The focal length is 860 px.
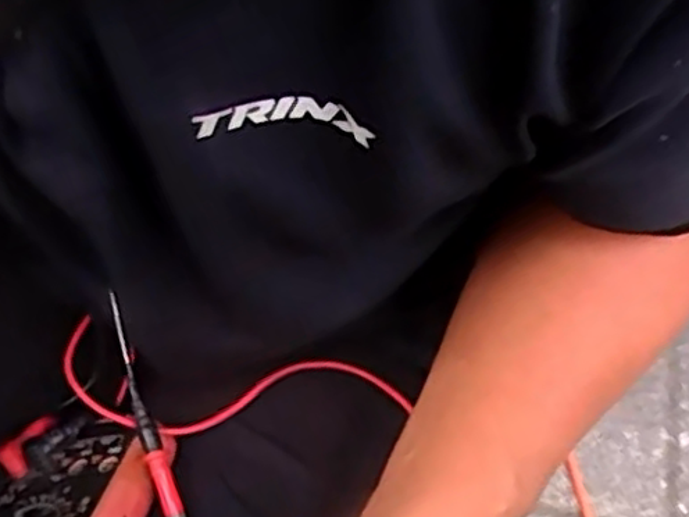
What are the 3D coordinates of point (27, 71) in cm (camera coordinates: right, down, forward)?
(-9.5, -5.6, 25.6)

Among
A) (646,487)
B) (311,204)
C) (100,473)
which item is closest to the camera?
(311,204)

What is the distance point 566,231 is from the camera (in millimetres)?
381

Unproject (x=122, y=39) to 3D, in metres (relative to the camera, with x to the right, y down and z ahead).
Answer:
(-0.057, -0.057, 0.222)

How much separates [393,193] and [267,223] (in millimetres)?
45

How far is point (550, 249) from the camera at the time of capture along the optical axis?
0.382 metres

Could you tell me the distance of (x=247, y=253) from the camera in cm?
31.7

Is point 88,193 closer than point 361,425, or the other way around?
point 88,193

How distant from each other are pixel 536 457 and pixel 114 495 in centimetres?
19.4

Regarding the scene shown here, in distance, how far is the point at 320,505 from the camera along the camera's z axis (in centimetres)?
42.9

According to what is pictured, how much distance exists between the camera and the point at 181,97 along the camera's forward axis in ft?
0.767

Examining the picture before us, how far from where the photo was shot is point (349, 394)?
45.7 centimetres

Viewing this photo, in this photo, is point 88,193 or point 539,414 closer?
point 88,193

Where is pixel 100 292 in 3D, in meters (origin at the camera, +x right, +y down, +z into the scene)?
(-0.122, 0.017, 0.424)

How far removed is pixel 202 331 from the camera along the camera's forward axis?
0.379 meters

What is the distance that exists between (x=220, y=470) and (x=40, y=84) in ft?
0.781

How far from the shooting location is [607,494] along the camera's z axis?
3.062 feet

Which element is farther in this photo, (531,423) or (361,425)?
(361,425)

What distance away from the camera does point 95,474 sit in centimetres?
40.9

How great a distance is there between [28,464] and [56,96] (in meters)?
0.240

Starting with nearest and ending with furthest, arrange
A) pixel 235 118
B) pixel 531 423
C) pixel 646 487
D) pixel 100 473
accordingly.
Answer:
1. pixel 235 118
2. pixel 531 423
3. pixel 100 473
4. pixel 646 487

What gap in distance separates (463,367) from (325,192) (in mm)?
126

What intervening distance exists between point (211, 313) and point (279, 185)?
10.3 cm
